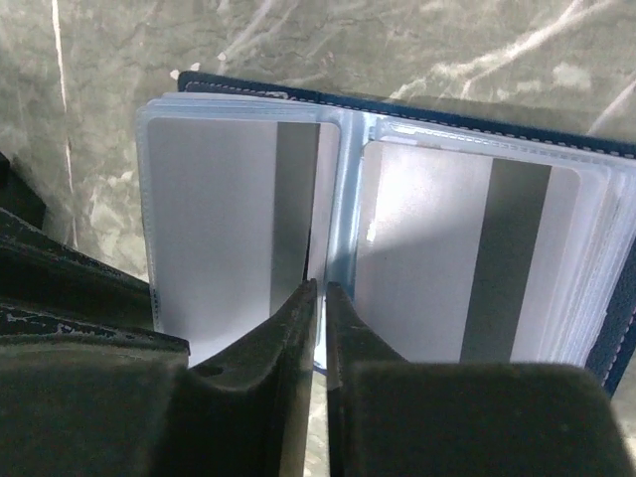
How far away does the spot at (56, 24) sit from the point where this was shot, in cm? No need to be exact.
Its depth is about 19 cm.

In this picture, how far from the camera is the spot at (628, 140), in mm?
Depth: 98 mm.

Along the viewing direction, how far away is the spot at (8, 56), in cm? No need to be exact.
21 cm.

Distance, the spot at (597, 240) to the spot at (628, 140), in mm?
Estimated: 25 mm.

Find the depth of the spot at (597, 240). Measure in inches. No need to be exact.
4 in, roughly.

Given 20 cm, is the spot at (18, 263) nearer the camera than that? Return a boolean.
True

